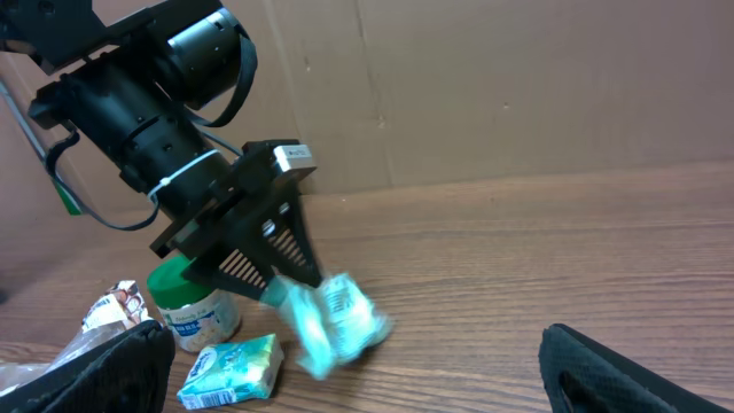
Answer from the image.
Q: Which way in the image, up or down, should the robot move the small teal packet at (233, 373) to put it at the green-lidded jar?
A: Up
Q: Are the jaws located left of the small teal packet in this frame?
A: No
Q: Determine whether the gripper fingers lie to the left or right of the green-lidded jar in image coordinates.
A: Right
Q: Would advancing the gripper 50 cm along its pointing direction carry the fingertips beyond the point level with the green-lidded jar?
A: Yes
